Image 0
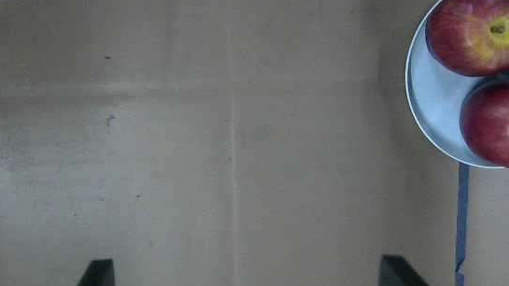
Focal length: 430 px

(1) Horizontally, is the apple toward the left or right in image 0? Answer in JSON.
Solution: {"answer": "right"}
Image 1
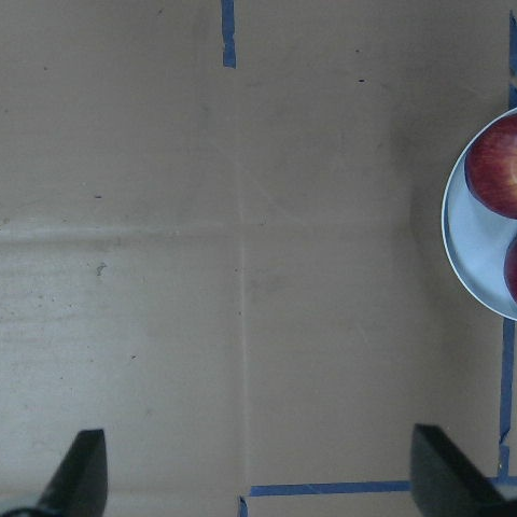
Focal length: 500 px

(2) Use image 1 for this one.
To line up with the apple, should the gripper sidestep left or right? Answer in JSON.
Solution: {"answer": "right"}
